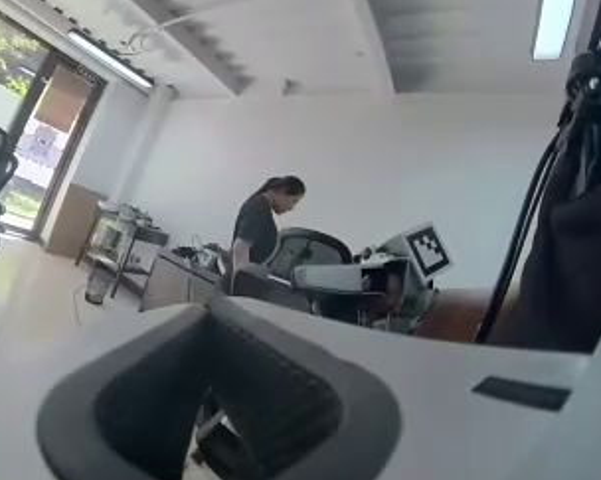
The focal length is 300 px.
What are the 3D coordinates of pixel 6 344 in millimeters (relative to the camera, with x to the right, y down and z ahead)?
(-2399, 1156, 1877)

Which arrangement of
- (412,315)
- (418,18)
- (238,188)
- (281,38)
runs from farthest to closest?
(238,188)
(281,38)
(418,18)
(412,315)

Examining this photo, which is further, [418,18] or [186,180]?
[186,180]

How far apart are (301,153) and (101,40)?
4.47m

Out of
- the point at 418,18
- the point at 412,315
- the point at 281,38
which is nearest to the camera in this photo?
the point at 412,315

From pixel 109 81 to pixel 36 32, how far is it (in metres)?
1.91

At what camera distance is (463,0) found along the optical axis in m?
2.23

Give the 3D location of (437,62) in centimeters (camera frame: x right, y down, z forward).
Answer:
(183.9, -204.4, 325.0)

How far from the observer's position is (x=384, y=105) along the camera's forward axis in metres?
4.01

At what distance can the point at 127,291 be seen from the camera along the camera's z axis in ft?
15.92

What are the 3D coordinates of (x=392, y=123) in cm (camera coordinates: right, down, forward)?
(133.5, -153.3, 396.7)

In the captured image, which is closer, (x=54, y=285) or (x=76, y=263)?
(x=54, y=285)

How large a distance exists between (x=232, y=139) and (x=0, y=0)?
16.318ft

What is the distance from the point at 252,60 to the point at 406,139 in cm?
257.7

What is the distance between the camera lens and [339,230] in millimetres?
4112

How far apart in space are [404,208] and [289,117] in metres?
2.23

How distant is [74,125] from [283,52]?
4584mm

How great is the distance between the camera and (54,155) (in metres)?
4.40

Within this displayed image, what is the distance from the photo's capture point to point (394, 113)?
3.96 metres

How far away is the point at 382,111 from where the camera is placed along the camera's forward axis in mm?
4015

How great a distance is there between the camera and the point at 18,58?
3.06 meters

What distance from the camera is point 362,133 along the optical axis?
409.8 cm
